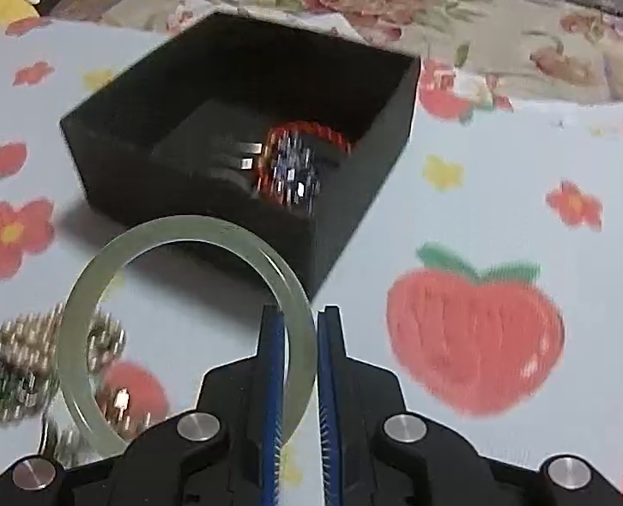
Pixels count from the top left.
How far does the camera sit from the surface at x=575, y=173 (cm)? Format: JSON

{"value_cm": 28.2}

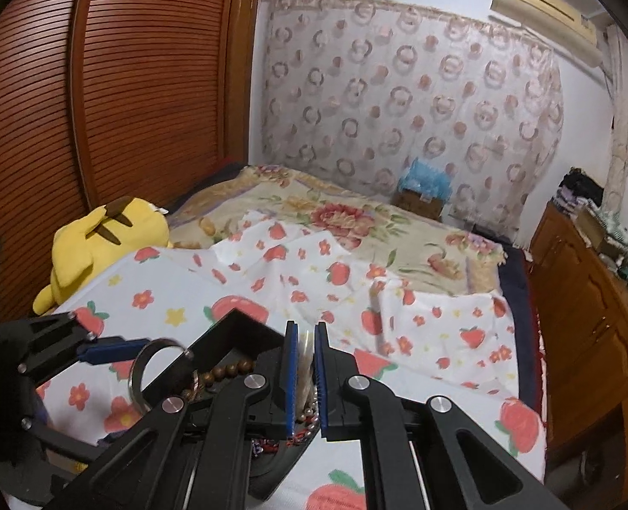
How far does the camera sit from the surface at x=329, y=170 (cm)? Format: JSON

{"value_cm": 206.7}

